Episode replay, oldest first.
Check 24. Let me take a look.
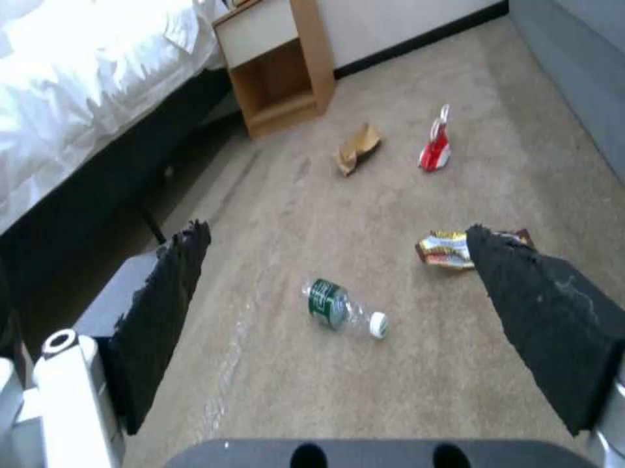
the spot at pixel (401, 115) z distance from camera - 115.1 cm
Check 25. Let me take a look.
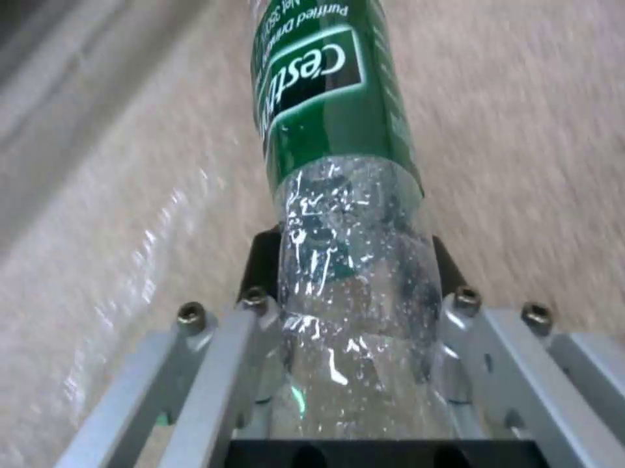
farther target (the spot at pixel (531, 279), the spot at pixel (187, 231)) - the spot at pixel (187, 231)
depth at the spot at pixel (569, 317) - 12.8 cm
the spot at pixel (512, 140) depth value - 16.5 cm
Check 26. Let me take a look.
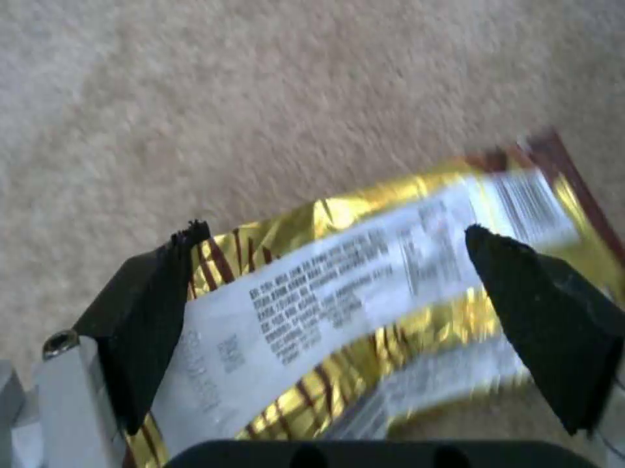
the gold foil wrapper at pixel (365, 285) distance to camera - 12.8 cm
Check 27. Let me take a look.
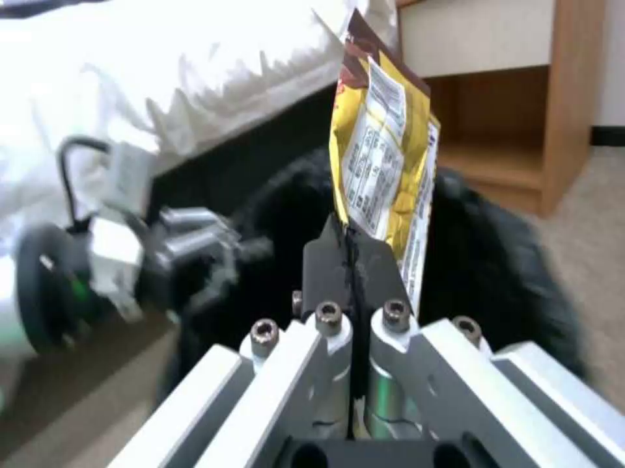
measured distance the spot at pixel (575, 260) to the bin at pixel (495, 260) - 66.6 cm
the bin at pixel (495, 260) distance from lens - 17.1 cm
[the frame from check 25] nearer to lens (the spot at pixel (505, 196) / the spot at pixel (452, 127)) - the spot at pixel (505, 196)
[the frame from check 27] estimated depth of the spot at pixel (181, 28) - 59.2 cm
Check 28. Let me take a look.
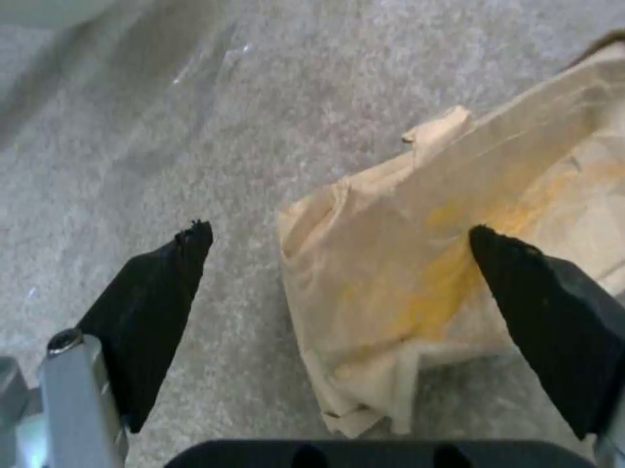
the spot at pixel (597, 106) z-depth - 12.0 cm
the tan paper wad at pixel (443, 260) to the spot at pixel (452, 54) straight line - 13.3 cm
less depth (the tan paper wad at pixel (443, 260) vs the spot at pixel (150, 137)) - the tan paper wad at pixel (443, 260)
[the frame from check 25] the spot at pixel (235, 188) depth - 22.2 cm
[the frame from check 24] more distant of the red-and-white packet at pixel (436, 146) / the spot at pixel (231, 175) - the spot at pixel (231, 175)
